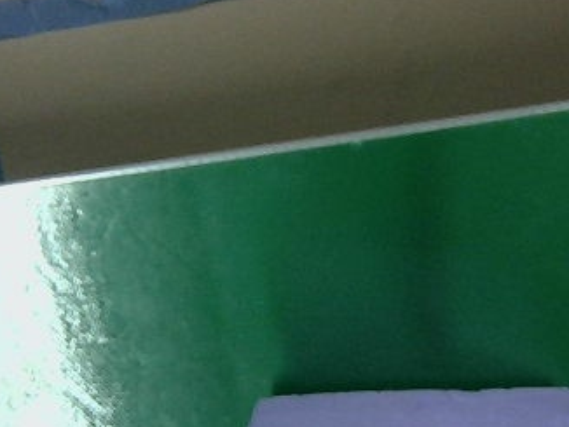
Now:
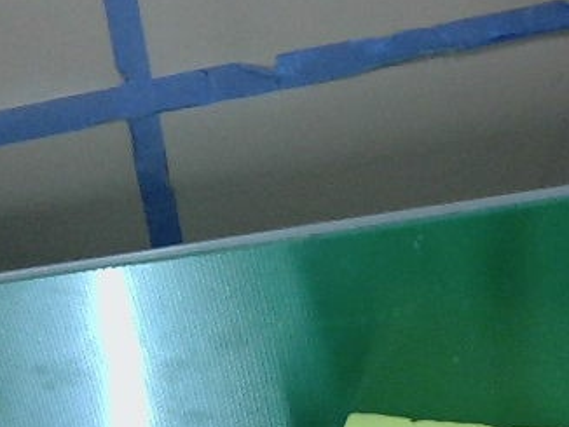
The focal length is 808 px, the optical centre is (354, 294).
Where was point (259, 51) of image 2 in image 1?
out of view
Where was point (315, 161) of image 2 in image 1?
[147, 100]
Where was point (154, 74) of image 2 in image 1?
out of view
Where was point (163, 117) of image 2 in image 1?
out of view
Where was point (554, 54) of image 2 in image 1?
out of view
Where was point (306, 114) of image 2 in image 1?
[136, 49]
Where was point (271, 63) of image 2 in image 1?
out of view
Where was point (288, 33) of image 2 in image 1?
out of view
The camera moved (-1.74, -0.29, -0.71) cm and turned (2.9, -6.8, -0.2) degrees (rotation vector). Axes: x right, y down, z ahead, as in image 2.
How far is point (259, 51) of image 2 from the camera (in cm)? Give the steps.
Match in image 1: out of view, so can't triangulate
Depth by eye ≈ 22.3 cm
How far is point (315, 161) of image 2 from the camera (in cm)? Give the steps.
Match in image 1: (147, 100)
Lens distortion: small
Corrected for the turn = (147, 100) rotated by (-2.9, 6.8, 0.2) degrees = (249, 146)
Disparity in x = 249 − 315 = -66 px
Pixels from centre = 249 − 354 = -105 px
Depth = (focal length × move right − pixels from centre × move ahead) / disparity = (808 × (-1.74) − (-105) × (-0.71)) / (-66) = (-1405.92 − 74.55) / (-66) = -1480.47 / (-66) = 22.4 cm
